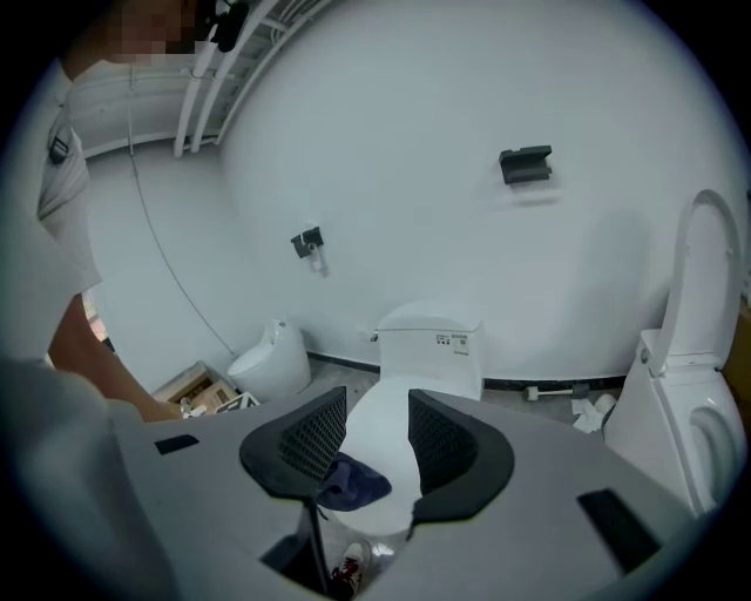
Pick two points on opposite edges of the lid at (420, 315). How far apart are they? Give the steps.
Physical size ≈ 29.6 cm
Edge pixels: (389, 315), (475, 316)
Size in pixels = √((475 − 389)² + (316 − 315)²) = 86 px
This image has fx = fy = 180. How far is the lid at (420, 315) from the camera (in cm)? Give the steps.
Distance from the camera = focal length × physical size ÷ size in pixels = 180 × 29.6 ÷ 86 = 62.0 cm
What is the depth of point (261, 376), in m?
1.081
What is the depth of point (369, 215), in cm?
79.9
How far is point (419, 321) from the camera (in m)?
0.580
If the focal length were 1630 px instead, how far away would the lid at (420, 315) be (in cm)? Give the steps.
Distance from the camera = focal length × physical size ÷ size in pixels = 1630 × 29.6 ÷ 86 = 561.0 cm
